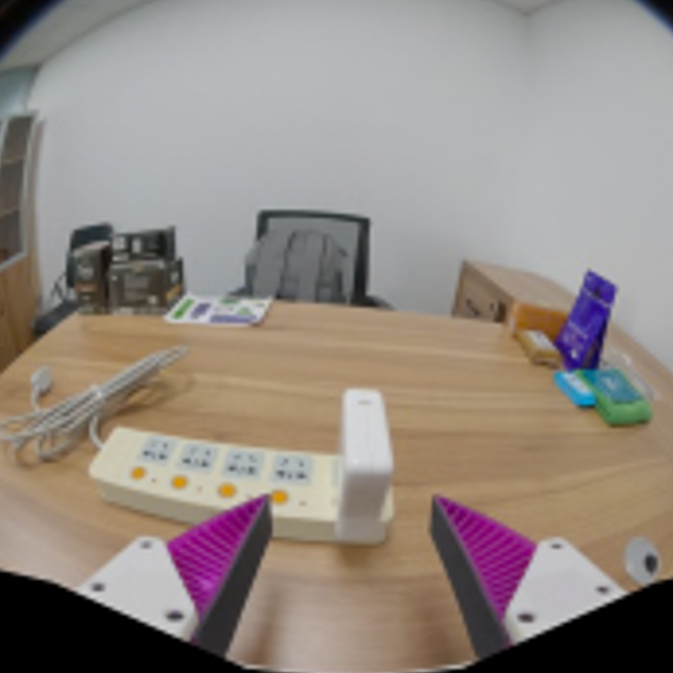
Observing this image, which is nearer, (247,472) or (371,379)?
(247,472)

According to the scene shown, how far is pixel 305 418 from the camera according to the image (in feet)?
1.235

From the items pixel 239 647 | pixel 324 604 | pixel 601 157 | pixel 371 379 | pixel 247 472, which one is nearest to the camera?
pixel 239 647

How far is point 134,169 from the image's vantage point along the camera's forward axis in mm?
1451

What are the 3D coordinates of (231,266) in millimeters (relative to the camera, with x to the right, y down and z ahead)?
(-550, -376, 1709)

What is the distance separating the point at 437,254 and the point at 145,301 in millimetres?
1479

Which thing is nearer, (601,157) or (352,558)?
(352,558)

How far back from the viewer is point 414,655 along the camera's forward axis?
143 mm

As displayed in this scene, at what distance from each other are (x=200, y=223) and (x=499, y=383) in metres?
1.628

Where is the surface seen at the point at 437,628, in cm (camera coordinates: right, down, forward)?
(6.9, 20.1, 16.2)

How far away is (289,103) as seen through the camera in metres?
1.373

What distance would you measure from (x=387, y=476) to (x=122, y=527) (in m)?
0.231

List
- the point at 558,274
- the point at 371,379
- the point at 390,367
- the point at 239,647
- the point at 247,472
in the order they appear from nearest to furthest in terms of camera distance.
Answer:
the point at 239,647
the point at 247,472
the point at 371,379
the point at 390,367
the point at 558,274

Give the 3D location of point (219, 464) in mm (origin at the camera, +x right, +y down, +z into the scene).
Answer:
(-98, 103, 255)

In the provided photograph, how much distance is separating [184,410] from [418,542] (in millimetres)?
290

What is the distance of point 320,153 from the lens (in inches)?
58.74

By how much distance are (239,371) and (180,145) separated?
159.6cm

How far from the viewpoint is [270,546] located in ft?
0.734

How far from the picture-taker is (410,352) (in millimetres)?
549

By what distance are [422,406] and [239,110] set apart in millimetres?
1680

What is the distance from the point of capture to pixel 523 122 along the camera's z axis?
1.377m

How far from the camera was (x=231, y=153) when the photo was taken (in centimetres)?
147.2

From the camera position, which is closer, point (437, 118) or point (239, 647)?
point (239, 647)
